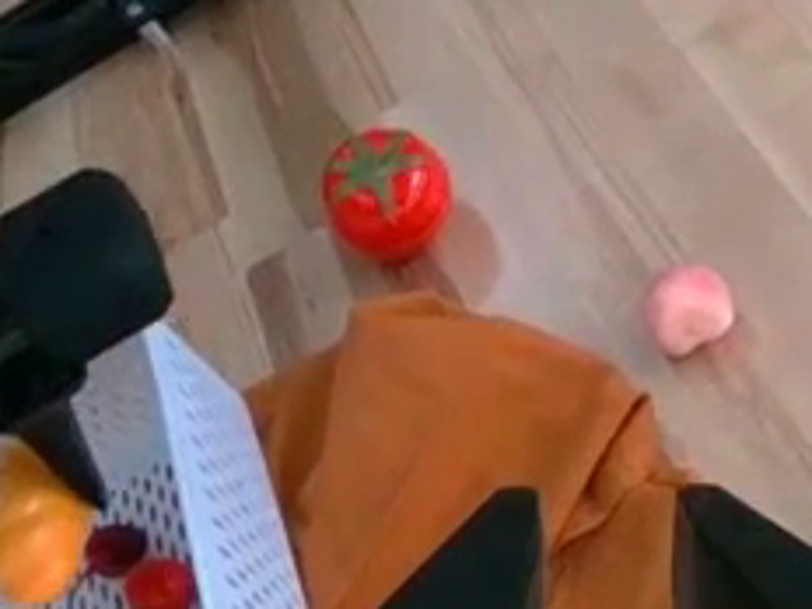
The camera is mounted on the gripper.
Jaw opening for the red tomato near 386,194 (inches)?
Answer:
2in
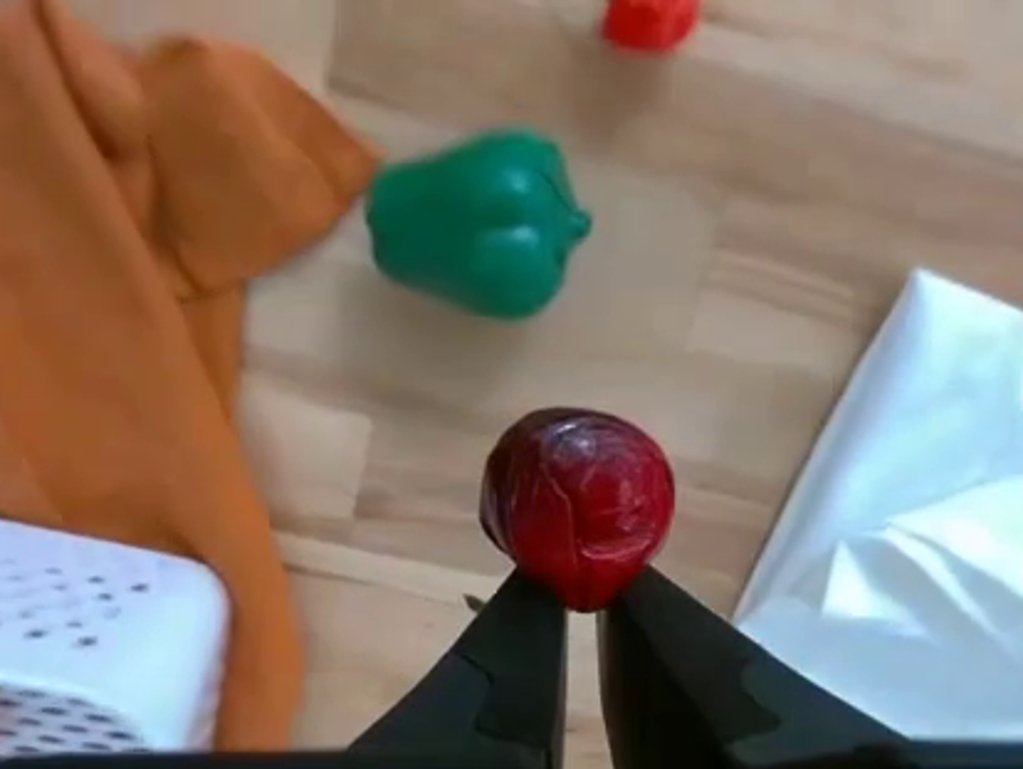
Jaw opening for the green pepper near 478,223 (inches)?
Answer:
2in
